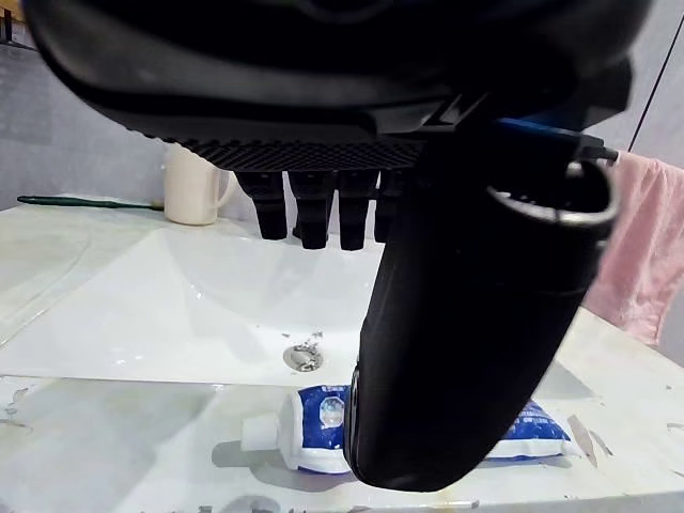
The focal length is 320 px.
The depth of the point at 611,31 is 1.6 inches.
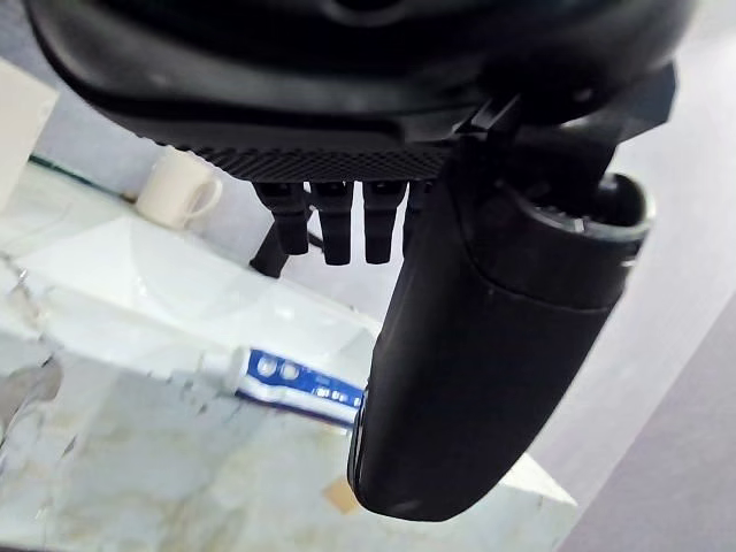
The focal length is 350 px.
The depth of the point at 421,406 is 2.6 inches.
